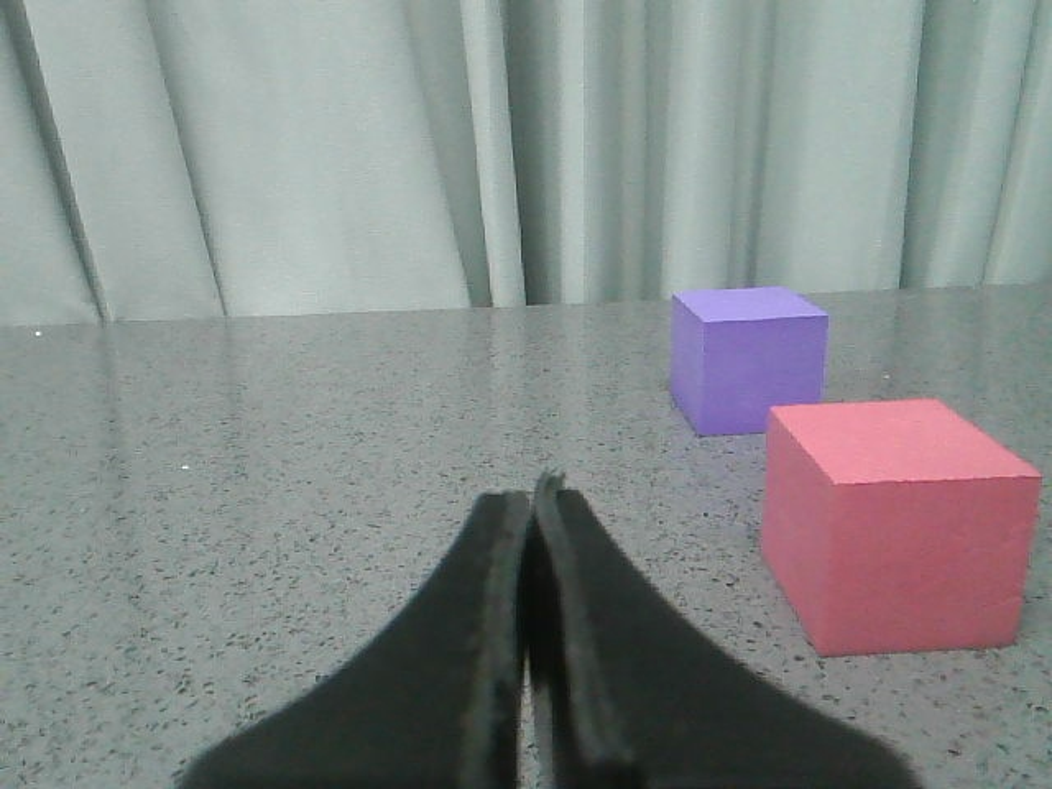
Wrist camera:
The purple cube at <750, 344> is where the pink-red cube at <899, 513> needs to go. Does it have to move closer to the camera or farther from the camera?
farther

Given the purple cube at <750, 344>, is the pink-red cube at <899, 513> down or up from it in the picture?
down

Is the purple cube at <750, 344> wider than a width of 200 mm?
No.

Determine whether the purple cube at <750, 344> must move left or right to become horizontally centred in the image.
left

